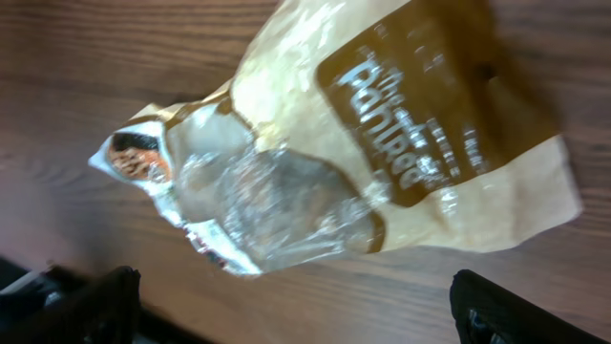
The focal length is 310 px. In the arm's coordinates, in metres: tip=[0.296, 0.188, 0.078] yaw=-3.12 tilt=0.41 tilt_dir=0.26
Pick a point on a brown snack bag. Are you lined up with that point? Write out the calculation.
Brown snack bag: at (382, 162)
Going straight down, the gripper lands at: (350, 193)
Error right in the image ~ 0.011 m
Error up in the image ~ 0.018 m
Image right, in the arm's axes = (cos(yaw), sin(yaw)) = (cos(-3.12), sin(-3.12)) = (-1.000, -0.022)
Image up, in the arm's axes = (-sin(yaw), cos(yaw)) = (0.022, -1.000)
Move = error right * image right + error up * image up = 0.011 * (-1.000, -0.022) + 0.018 * (0.022, -1.000) = (-0.011, -0.018) m
Goal = tip + move = (0.296, 0.188) + (-0.011, -0.018) = (0.285, 0.170) m
Distance to move = sqrt((-0.011)**2 + (-0.018)**2) = 0.021 m
Lined up (within 0.02 m)? 0.021 >= 0.02, so no
